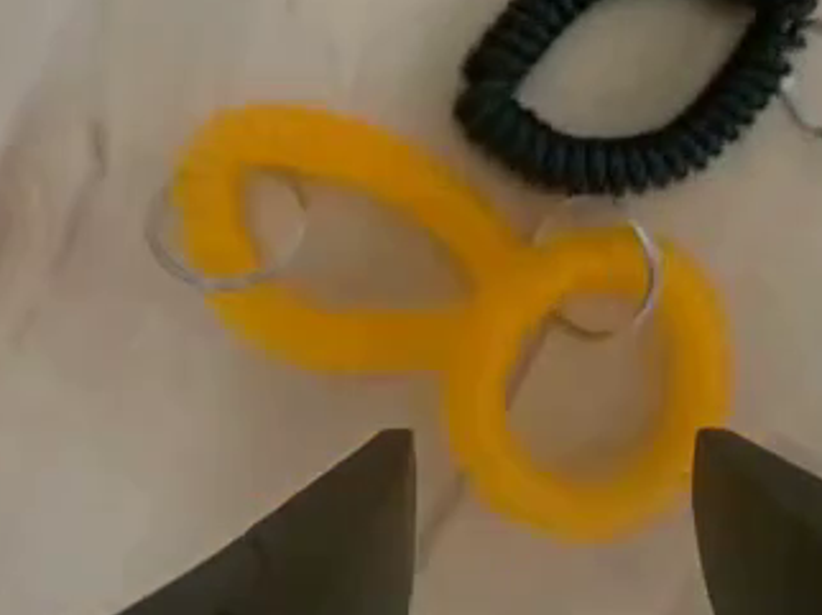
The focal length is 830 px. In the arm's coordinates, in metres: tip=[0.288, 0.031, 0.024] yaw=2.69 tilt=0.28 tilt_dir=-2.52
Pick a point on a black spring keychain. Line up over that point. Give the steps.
Black spring keychain: at (644, 49)
Where the gripper would land: (512, 402)
Offset right in the image ≈ 0.022 m
Offset up in the image ≈ 0.062 m
Image right, in the arm's axes = (cos(yaw), sin(yaw)) = (cos(2.69), sin(2.69)) = (-0.900, 0.436)
Image up, in the arm's axes = (-sin(yaw), cos(yaw)) = (-0.436, -0.900)
Move = offset right · image right + offset up · image up = 0.022 · (-0.900, 0.436) + 0.062 · (-0.436, -0.900) = (-0.047, -0.046) m
New position = tip + move = (0.288, 0.031) + (-0.047, -0.046) = (0.241, -0.015) m
Length of the move = √((-0.047)² + (-0.046)²) = 0.066 m
Lined up already (within 0.02 m)? 0.066 ≥ 0.02, so no
